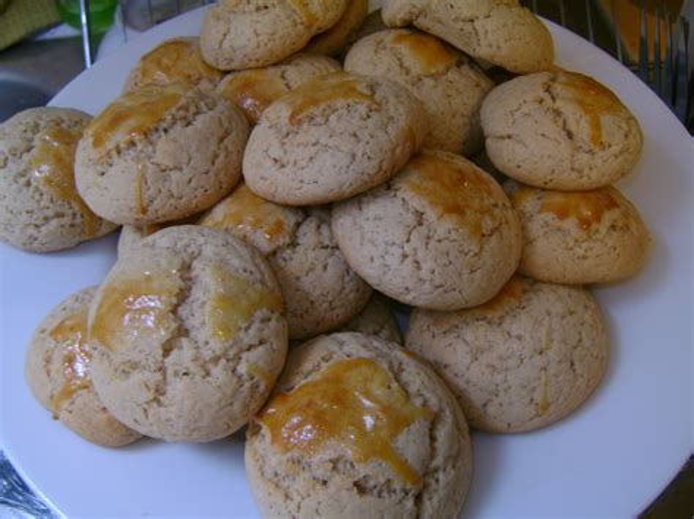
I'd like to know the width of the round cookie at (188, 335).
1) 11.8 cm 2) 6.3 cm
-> 2
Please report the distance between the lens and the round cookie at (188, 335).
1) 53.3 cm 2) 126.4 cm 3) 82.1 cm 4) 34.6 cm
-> 4
